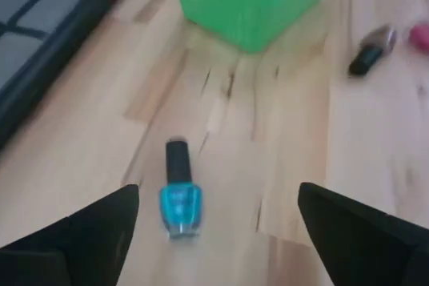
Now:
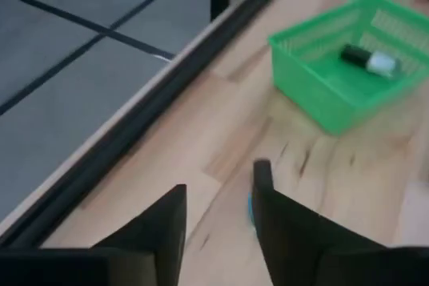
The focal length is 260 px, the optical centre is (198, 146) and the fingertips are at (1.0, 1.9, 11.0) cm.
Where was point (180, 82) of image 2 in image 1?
[80, 28]
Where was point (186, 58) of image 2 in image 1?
[80, 4]
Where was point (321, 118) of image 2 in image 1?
[242, 39]
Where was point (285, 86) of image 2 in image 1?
[198, 16]
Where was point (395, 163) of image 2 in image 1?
[315, 66]
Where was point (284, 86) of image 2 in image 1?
[197, 16]
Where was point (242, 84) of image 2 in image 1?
[151, 22]
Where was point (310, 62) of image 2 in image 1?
out of view
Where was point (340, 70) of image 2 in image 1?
out of view
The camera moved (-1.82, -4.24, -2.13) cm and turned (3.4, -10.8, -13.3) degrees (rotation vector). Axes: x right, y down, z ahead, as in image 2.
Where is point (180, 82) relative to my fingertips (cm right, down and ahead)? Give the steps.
Same point in image 1: (80, 28)
Lens distortion: small
Without the rotation = (80, 28) rotated by (-3.4, 10.8, 13.3) degrees = (162, 35)
Parallax in y = 35 - 82 = -47 px
Pixels from centre = 35 - 146 = -111 px
Depth = (focal length * move down - pixels from centre * move ahead) / parallax = (260 * (-4.24) - (-111) * (-2.13)) / (-47) = (-1102.4 - 236.43) / (-47) = -1338.83 / (-47) = 28.5 cm
Right of the camera = (x - centre x) * depth / focal length = (180 - 198) * 28.5 / 260 = -2.0 cm
Down from the camera = (y - centre y) * depth / focal length = (82 - 146) * 28.5 / 260 = -7.0 cm
Offset = (right, down, depth) - fingertips = (-2.0, -7.0, 28.5) - (1.0, 1.9, 11.0) = (-3.0, -8.9, 17.5) cm
Between the fingers? no
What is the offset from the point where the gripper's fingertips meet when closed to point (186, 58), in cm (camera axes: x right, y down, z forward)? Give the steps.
Same point in image 1: (80, 4)
Lens distortion: small
Without the rotation = (80, 4) rotated by (-3.4, 10.8, 13.3) degrees = (168, 14)
Parallax in y = 14 - 58 = -44 px
Pixels from centre = 14 - 146 = -132 px
Depth = (focal length * move down - pixels from centre * move ahead) / parallax = (260 * (-4.24) - (-132) * (-2.13)) / (-44) = (-1102.4 - 281.16) / (-44) = -1383.56 / (-44) = 31.4 cm
Right of the camera = (x - centre x) * depth / focal length = (186 - 198) * 31.4 / 260 = -1.4 cm
Down from the camera = (y - centre y) * depth / focal length = (58 - 146) * 31.4 / 260 = -10.6 cm
Offset = (right, down, depth) - fingertips = (-1.4, -10.6, 31.4) - (1.0, 1.9, 11.0) = (-2.4, -12.5, 20.4) cm
Between the fingers? no
